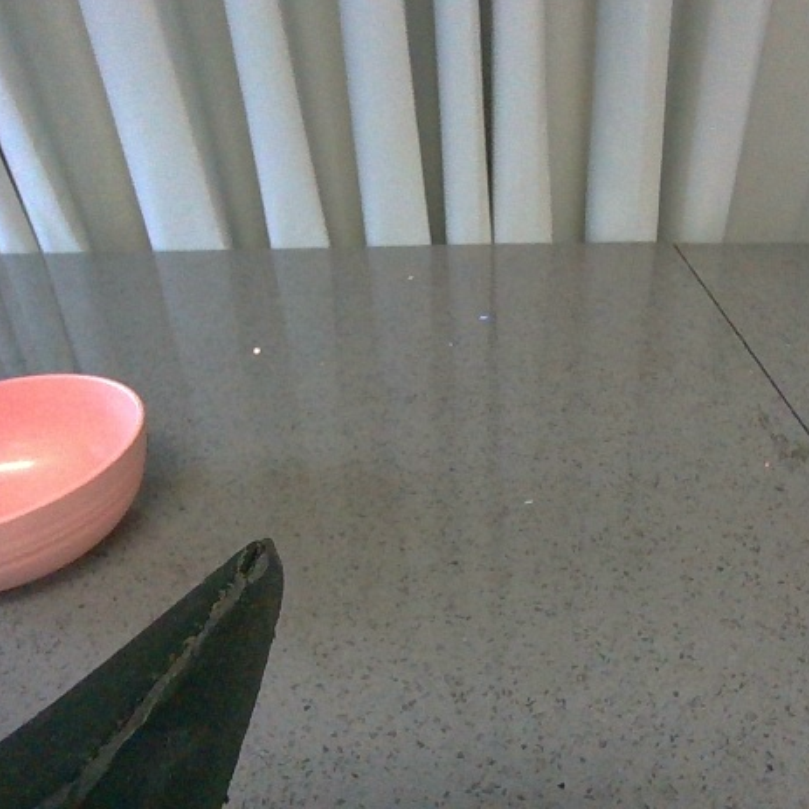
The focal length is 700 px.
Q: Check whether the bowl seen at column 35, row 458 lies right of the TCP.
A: no
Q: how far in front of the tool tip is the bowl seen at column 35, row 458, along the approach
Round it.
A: 22 centimetres or so.
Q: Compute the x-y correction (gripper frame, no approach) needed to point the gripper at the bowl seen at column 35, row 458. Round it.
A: Move the gripper 25 centimetres left and 14 centimetres down.
